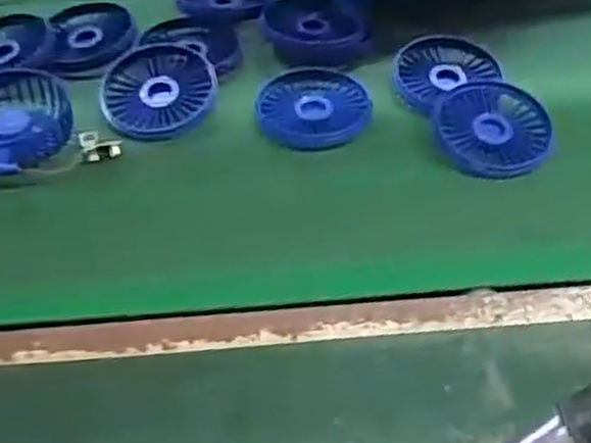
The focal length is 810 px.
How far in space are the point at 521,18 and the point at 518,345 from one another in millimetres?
458

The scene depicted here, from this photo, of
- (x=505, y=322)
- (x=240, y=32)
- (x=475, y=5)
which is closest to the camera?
(x=505, y=322)

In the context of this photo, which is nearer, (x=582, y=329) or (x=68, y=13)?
(x=582, y=329)

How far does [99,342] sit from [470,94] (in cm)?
33.0

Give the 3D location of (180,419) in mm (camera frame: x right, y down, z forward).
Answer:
(-61, 105, 434)

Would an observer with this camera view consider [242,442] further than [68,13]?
No

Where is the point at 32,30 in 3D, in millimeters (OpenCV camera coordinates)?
(-215, -157, 674)

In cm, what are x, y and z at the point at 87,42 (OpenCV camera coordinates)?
(-17.3, -14.9, 68.4)

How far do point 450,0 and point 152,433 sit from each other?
546 mm

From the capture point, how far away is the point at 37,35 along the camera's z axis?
2.208ft

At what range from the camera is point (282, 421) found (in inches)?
16.99

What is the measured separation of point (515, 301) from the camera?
481mm

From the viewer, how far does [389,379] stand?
440 mm

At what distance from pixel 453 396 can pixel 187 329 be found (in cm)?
15.6

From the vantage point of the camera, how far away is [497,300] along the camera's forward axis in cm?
48.1

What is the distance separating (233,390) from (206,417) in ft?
0.070

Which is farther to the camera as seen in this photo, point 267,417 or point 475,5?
point 475,5

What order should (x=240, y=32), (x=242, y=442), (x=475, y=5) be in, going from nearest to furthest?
1. (x=242, y=442)
2. (x=240, y=32)
3. (x=475, y=5)

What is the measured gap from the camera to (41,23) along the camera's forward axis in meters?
0.676

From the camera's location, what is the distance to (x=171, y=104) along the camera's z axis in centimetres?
62.0

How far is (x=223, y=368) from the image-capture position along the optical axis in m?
0.456

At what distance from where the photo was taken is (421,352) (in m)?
0.450

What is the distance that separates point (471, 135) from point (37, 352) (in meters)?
0.326
